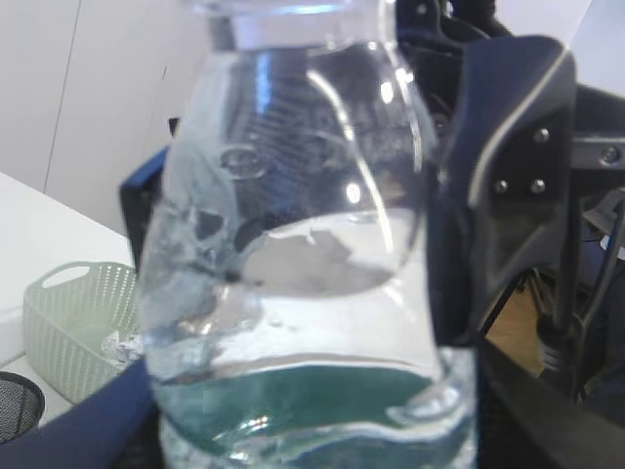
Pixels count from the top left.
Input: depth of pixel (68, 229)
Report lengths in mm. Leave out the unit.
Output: 856
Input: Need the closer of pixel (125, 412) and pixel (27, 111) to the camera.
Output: pixel (125, 412)
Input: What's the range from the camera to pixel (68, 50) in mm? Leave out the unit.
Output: 1143
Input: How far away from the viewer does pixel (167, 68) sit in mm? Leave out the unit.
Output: 1509
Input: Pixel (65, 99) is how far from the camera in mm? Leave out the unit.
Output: 1207
